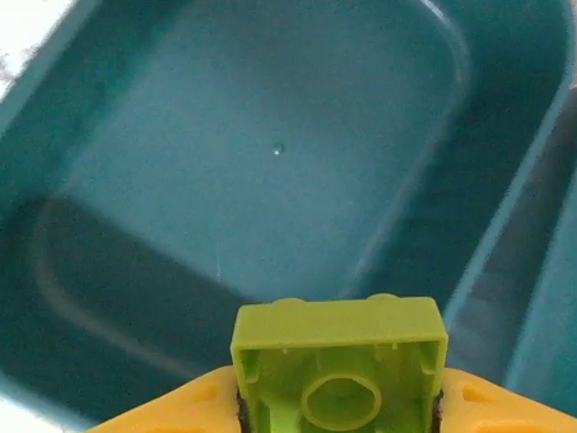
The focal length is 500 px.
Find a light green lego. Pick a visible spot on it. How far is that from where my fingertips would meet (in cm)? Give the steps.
Where the fingertips would meet: at (339, 397), depth ≈ 9.4 cm
Light green lego: at (341, 377), depth ≈ 7.3 cm
Forward = object depth - fingertip depth = 7.3 - 9.4 = -2.1 cm
Right of the fingertips ≈ 0.0 cm
Down from the fingertips ≈ -1.1 cm
Straight-line distance = √(forward² + right² + down²) = √((-2.1)² + 0.0² + (-1.1)²) = 2.4 cm
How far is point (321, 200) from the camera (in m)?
0.23
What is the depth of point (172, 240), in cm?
21.2
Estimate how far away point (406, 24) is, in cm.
24.9
